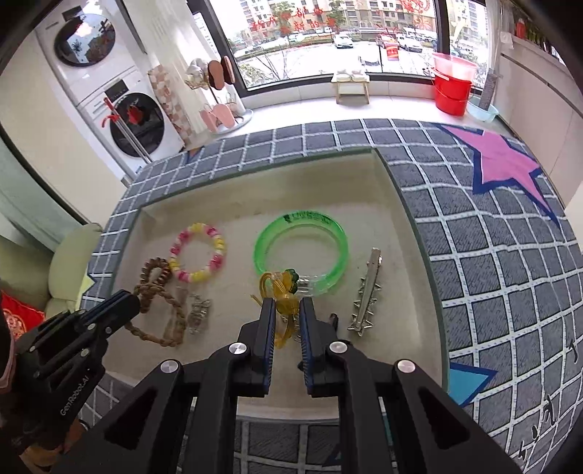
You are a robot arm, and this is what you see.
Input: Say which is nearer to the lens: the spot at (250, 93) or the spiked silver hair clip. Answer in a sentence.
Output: In the depth comparison of the spot at (250, 93) and the spiked silver hair clip, the closer one is the spiked silver hair clip.
